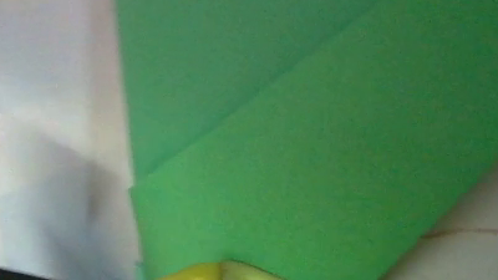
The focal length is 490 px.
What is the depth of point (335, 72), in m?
0.070
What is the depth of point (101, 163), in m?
0.141
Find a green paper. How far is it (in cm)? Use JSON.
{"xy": [319, 182], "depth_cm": 7.6}
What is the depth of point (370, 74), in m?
0.066
